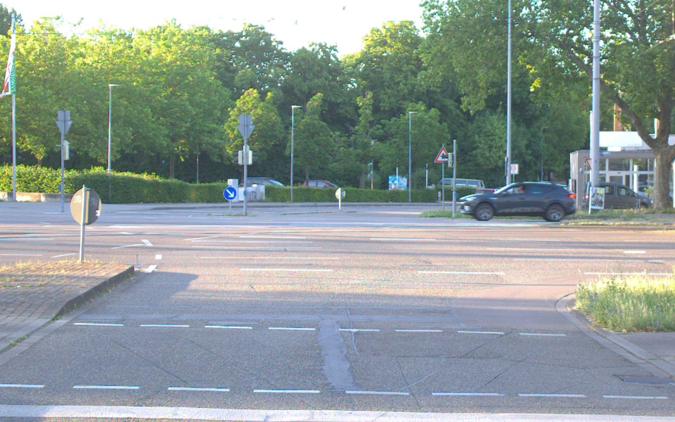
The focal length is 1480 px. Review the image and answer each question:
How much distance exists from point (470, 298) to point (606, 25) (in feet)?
155

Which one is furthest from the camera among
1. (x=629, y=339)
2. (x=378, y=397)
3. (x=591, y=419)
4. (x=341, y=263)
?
(x=341, y=263)

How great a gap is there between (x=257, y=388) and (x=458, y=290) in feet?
34.4

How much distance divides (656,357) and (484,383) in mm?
2805

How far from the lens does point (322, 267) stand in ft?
84.2

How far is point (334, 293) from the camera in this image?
67.6 ft

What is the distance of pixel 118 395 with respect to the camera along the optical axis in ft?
36.0

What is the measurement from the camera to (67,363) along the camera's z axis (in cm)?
1282

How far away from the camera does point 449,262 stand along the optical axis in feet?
90.5

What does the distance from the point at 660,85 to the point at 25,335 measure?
5141cm

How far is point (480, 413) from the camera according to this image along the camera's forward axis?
10684 mm

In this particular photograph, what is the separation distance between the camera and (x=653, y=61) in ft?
206

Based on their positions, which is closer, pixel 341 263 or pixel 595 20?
pixel 341 263

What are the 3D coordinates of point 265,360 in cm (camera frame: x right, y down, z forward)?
(-65, 135, 1344)

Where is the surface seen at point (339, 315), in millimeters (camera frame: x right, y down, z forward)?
(17, 1235, 17577)

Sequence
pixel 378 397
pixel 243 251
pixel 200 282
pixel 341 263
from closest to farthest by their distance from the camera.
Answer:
pixel 378 397 < pixel 200 282 < pixel 341 263 < pixel 243 251

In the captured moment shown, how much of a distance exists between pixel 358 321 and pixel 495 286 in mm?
6564

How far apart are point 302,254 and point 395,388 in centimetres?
1692

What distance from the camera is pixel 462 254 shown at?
29.3 m

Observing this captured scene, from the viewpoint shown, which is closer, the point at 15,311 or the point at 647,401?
the point at 647,401

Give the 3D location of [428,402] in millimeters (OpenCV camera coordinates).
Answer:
(682, 1426, 11055)

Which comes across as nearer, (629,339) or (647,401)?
(647,401)

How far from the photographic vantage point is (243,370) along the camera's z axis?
42.0ft
